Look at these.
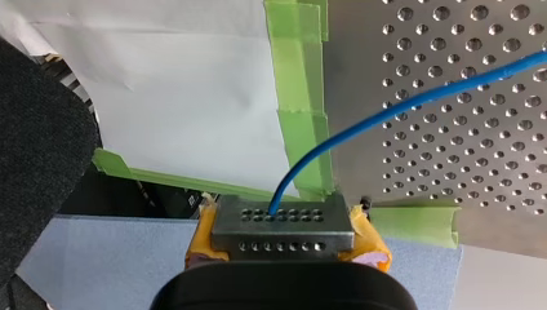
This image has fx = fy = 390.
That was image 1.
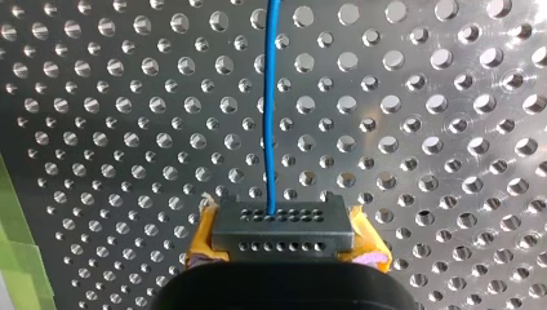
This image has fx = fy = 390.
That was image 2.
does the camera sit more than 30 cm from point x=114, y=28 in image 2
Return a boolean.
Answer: False
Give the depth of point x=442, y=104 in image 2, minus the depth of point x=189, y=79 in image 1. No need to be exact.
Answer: -17 cm
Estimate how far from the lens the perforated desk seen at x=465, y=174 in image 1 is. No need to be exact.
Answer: About 32 cm
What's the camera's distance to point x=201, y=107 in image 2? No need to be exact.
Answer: About 20 cm
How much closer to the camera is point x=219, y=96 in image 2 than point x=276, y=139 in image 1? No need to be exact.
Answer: 17 cm
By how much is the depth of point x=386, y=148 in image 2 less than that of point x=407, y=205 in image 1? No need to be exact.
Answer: 18 cm
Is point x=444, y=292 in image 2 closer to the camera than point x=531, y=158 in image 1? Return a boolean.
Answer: True
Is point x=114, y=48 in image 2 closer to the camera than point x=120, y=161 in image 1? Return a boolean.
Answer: True
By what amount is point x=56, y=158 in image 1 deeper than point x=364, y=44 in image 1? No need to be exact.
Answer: About 18 cm
